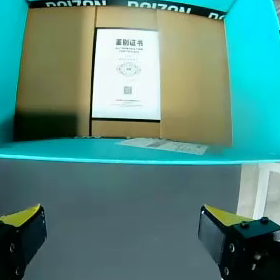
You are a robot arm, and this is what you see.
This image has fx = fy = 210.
the white sheet at [126, 74] how wide
A: 11.2 cm B: 19.3 cm
A: 11.2 cm
I'd like the distance from the camera to the white sheet at [126, 74].
A: 18.9 cm B: 34.8 cm
B: 34.8 cm
